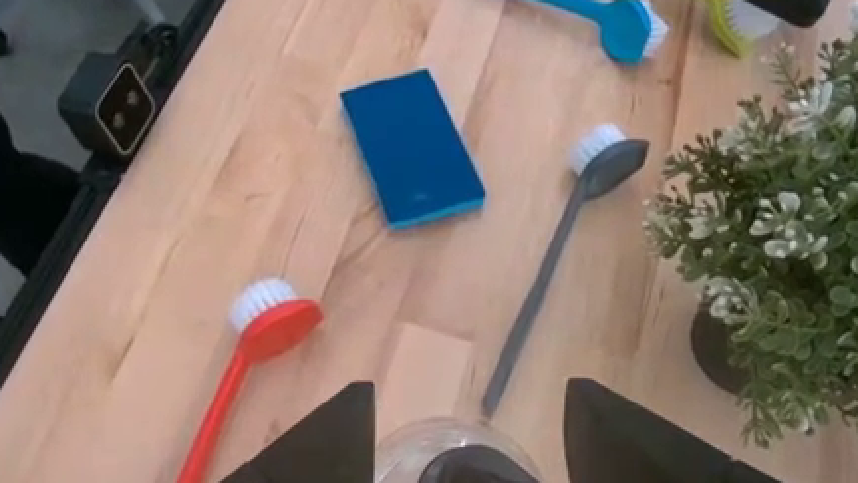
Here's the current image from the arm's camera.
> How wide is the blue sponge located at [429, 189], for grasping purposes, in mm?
63 mm
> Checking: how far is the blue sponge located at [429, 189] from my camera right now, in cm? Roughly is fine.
40 cm
